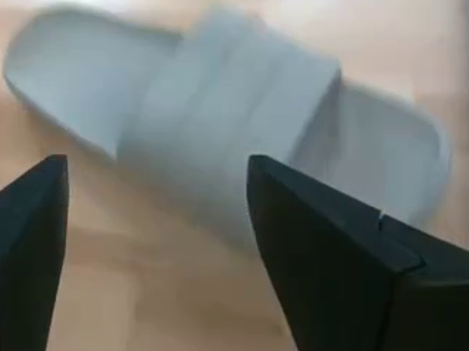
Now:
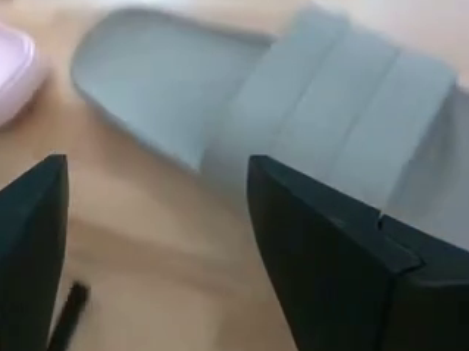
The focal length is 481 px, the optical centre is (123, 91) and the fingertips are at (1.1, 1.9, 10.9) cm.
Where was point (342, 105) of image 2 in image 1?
[242, 96]
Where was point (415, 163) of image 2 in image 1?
[305, 146]
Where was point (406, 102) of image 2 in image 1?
[296, 92]
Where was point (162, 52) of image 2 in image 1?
[90, 49]
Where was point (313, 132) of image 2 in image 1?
[217, 121]
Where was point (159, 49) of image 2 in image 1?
[87, 46]
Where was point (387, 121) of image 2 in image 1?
[279, 109]
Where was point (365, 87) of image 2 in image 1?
[262, 80]
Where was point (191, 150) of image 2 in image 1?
[112, 141]
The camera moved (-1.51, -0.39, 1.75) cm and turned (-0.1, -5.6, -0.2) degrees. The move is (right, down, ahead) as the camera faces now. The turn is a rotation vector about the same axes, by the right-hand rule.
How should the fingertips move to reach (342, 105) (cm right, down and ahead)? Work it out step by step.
In image 1: (242, 96)
Lens distortion: small
With the camera's turn undone = (242, 96) rotated by (0.1, 5.6, 0.2) degrees = (293, 96)
Parallax in x = 293 - 342 = -49 px
Pixels from centre = 293 - 123 = 170 px
Depth = (focal length × move right - pixels from centre × move ahead) / parallax = (481 × (-1.51) - 170 × 1.75) / (-49) = (-726.31 - 297.5) / (-49) = -1023.81 / (-49) = 20.9 cm
Right of the camera = (x - centre x) × depth / focal length = (342 - 123) × 20.9 / 481 = 9.5 cm
Down from the camera = (y - centre y) × depth / focal length = (105 - 91) × 20.9 / 481 = 0.6 cm
From the fingertips = (right, down, depth) - fingertips = (9.5, 0.6, 20.9) - (1.1, 1.9, 10.9) = (8.4, -1.3, 10.0) cm
Would the fingertips close on that exact spot? no
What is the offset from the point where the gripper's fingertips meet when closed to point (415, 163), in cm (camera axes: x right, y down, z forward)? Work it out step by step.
In image 1: (305, 146)
Lens distortion: small
With the camera's turn undone = (305, 146) rotated by (0.1, 5.6, 0.2) degrees = (361, 148)
Parallax in x = 361 - 415 = -54 px
Pixels from centre = 361 - 123 = 238 px
Depth = (focal length × move right - pixels from centre × move ahead) / parallax = (481 × (-1.51) - 238 × 1.75) / (-54) = (-726.31 - 416.5) / (-54) = -1142.81 / (-54) = 21.2 cm
Right of the camera = (x - centre x) × depth / focal length = (415 - 123) × 21.2 / 481 = 12.9 cm
Down from the camera = (y - centre y) × depth / focal length = (163 - 91) × 21.2 / 481 = 3.2 cm
From the fingertips = (right, down, depth) - fingertips = (12.9, 3.2, 21.2) - (1.1, 1.9, 10.9) = (11.8, 1.3, 10.3) cm
Would the fingertips close on that exact spot? no
